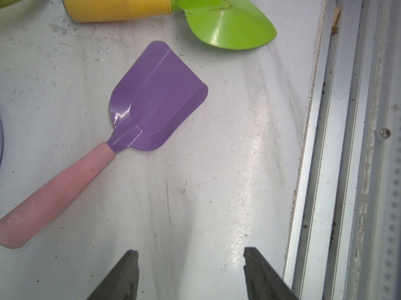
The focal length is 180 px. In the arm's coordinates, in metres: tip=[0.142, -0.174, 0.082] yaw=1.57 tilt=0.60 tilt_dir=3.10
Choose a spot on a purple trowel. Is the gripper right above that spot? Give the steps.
Purple trowel: pixel (157, 98)
Going straight down, the gripper lands at: (181, 224)
Gap right in the image ≈ -0.024 m
Gap up in the image ≈ 0.110 m
Image right, in the arm's axes = (cos(yaw), sin(yaw)) = (cos(1.57), sin(1.57)) = (0.001, 1.000)
Image up, in the arm's axes = (-sin(yaw), cos(yaw)) = (-1.000, 0.001)
Move = gap right * image right + gap up * image up = -0.024 * (0.001, 1.000) + 0.110 * (-1.000, 0.001) = (-0.110, -0.024) m
Goal = tip + move = (0.142, -0.174) + (-0.110, -0.024) = (0.032, -0.198) m
Length of the move = sqrt((-0.110)^2 + (-0.024)^2) = 0.113 m
Lined up (within 0.02 m)? 0.113 >= 0.02, so no
